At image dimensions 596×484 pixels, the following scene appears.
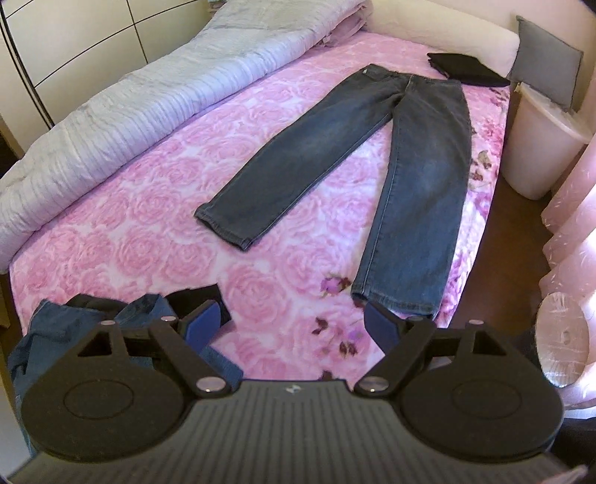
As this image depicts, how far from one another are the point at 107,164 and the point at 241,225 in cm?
47.9

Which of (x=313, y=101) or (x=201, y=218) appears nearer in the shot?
(x=201, y=218)

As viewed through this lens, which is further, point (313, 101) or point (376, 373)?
point (313, 101)

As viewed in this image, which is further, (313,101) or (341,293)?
(313,101)

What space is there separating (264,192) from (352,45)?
42.46 inches

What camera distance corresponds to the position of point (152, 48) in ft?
4.915

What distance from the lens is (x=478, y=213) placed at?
507 millimetres

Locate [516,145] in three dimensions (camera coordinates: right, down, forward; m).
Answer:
(1.157, -0.531, 1.056)

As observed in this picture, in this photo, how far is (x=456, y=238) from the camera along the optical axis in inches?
18.74

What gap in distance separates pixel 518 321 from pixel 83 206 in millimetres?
1658

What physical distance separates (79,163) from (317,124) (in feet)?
2.228

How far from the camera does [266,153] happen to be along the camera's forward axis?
652mm

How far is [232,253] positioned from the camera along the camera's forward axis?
512 mm

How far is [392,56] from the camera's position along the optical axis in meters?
1.010

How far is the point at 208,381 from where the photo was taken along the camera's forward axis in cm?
6.3

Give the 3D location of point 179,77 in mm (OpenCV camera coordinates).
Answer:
(-414, -593, 794)

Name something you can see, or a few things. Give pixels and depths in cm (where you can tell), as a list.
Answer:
- folded black garment (466,69): 84.8 cm
- rolled lilac duvet (149,93): 73.8 cm
- pink rose bedspread (149,209): 59.9 cm
- white bin (540,142)
- grey cushion (548,56)

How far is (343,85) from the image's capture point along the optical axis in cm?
81.7
